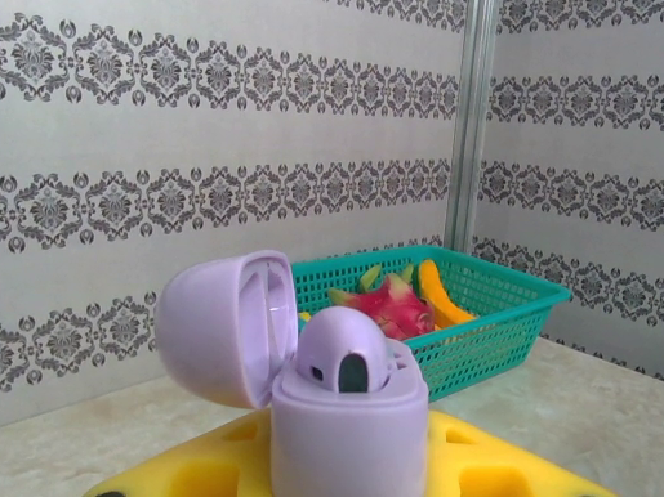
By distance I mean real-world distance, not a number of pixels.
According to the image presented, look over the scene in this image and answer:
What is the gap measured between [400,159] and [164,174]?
37.6cm

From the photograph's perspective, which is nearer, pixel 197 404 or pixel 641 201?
pixel 197 404

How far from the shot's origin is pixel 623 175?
69.5 centimetres

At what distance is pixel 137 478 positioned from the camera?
0.07 m

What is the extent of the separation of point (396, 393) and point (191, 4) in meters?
0.56

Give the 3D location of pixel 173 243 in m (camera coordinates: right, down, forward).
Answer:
(-0.175, -0.005, 0.567)

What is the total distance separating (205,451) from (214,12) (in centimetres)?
55.8

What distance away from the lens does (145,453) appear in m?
0.46

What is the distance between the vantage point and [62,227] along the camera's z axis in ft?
1.60

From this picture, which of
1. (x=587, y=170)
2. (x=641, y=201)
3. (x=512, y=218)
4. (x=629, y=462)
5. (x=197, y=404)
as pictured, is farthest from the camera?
(x=512, y=218)

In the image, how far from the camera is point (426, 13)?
755 millimetres

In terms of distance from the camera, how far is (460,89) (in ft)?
2.76

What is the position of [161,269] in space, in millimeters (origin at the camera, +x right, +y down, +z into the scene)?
(-187, 24, 564)

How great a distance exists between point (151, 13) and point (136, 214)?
199mm

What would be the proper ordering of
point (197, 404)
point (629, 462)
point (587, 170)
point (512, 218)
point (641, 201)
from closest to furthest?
point (629, 462) → point (197, 404) → point (641, 201) → point (587, 170) → point (512, 218)

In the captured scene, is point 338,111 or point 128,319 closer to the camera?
point 128,319

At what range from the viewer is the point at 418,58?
2.504ft

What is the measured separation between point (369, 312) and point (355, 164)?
243 millimetres

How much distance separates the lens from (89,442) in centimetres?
46.8

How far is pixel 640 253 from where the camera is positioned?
2.267 ft

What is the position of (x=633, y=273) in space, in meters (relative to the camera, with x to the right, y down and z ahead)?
(0.428, 0.036, 0.702)

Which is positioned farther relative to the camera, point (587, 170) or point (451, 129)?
point (451, 129)

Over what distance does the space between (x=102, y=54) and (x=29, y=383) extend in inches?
12.73
